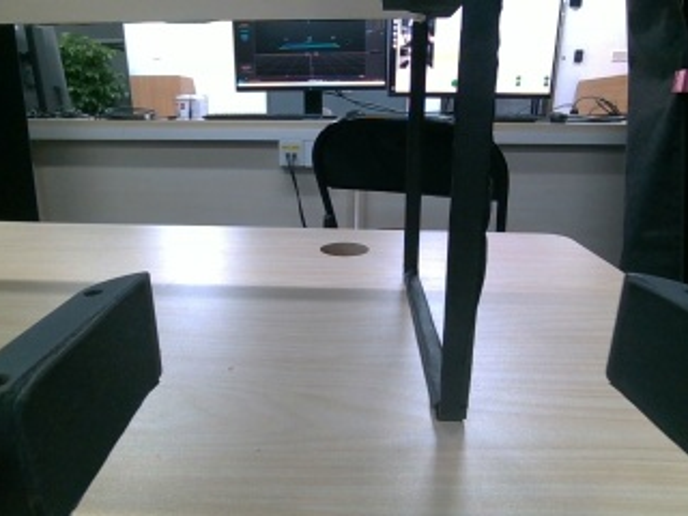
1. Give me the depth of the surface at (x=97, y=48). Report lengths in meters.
The range from the camera to the surface at (x=97, y=48) is 3.780 m.
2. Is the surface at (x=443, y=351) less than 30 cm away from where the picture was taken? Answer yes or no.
yes
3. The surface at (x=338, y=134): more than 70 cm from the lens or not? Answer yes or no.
yes
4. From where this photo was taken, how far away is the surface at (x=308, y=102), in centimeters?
The estimated depth of the surface at (x=308, y=102) from the camera is 192.2 cm.
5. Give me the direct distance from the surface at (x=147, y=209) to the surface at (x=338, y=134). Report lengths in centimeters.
The distance of the surface at (x=147, y=209) from the surface at (x=338, y=134) is about 95.8 cm.
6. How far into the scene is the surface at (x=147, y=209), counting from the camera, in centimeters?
From the lens, the surface at (x=147, y=209) is about 166.0 cm away.
